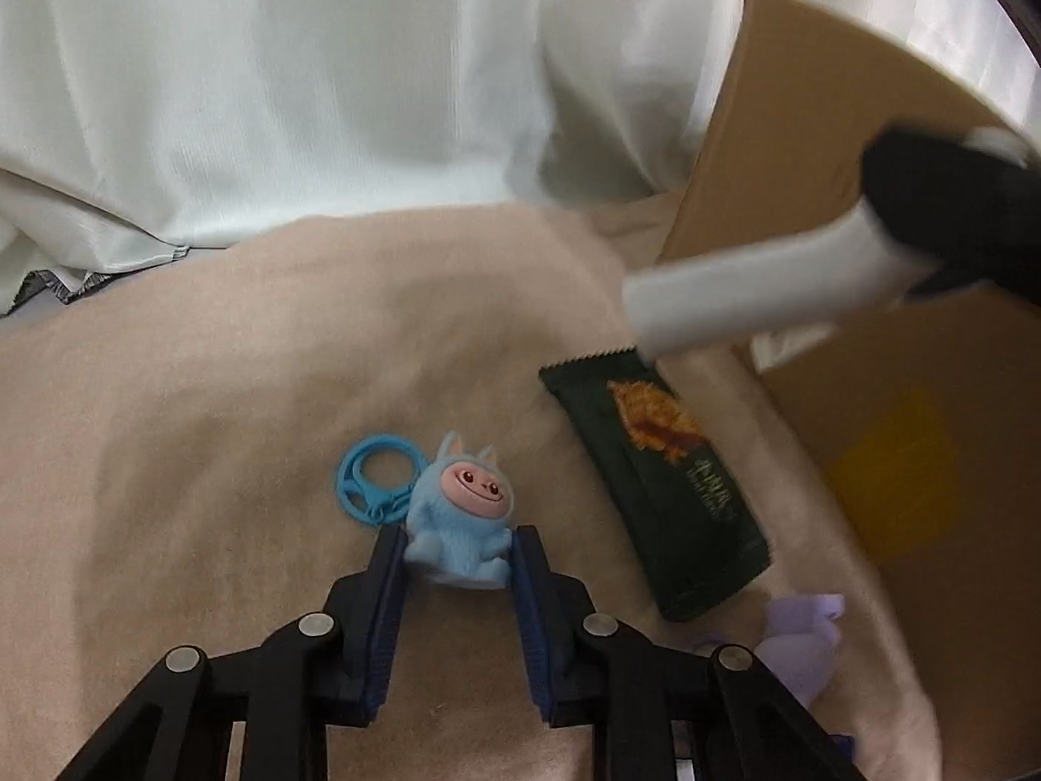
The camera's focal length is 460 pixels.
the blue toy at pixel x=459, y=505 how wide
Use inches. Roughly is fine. 1 in
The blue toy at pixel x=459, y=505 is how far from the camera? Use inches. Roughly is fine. 5 in
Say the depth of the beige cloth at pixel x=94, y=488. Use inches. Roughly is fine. 5 in
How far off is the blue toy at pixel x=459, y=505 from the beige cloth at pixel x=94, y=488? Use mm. 135 mm
